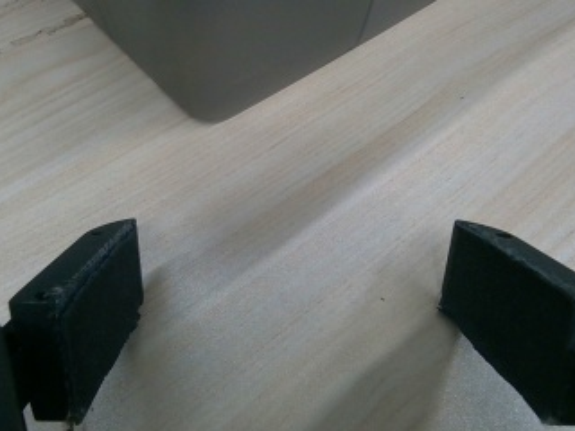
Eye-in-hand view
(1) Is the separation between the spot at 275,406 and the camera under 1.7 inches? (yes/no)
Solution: no
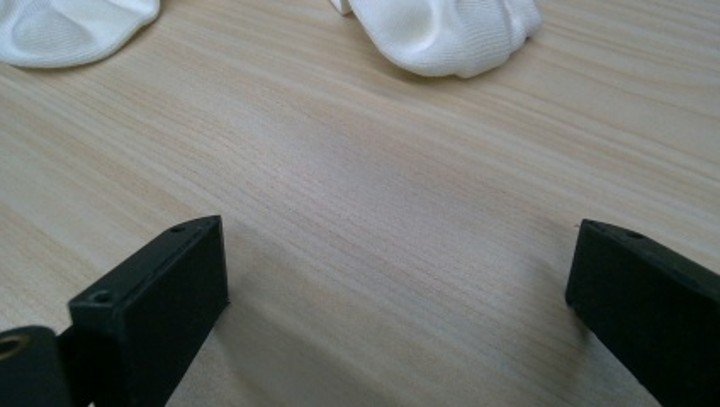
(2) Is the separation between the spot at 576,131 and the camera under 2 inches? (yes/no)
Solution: no
